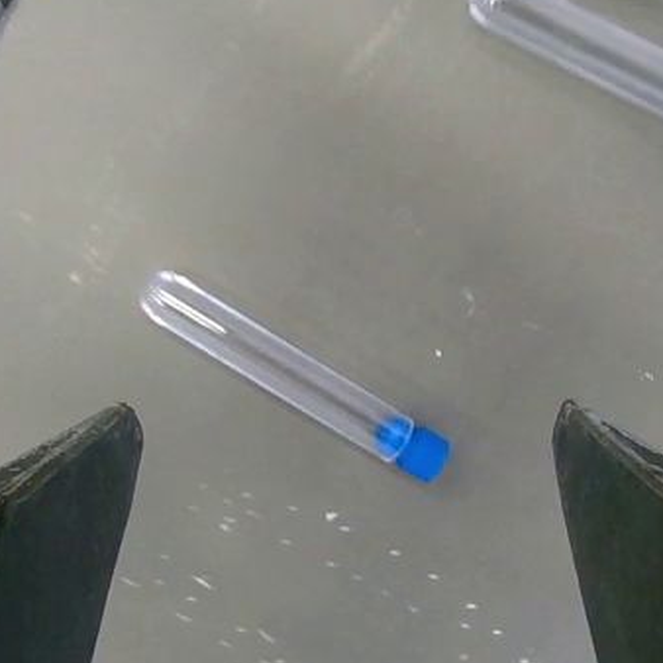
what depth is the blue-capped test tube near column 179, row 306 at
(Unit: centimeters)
19.4
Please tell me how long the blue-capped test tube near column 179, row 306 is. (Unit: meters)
0.088
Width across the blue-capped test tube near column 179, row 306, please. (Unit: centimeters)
1.4
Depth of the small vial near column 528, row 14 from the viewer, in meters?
0.180
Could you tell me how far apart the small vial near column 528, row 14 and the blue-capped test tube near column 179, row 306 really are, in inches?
4.3
